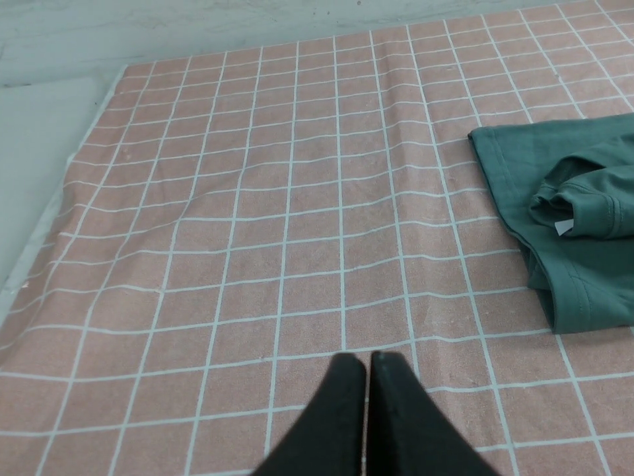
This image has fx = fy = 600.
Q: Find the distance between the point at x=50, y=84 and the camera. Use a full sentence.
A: In this image, the depth of the point at x=50, y=84 is roughly 84.6 cm.
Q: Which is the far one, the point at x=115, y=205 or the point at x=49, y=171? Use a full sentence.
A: Measured from the camera, the farther of the point at x=115, y=205 and the point at x=49, y=171 is the point at x=49, y=171.
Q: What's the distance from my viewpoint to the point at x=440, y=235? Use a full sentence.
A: Measured from the camera, the point at x=440, y=235 is 47.5 cm away.
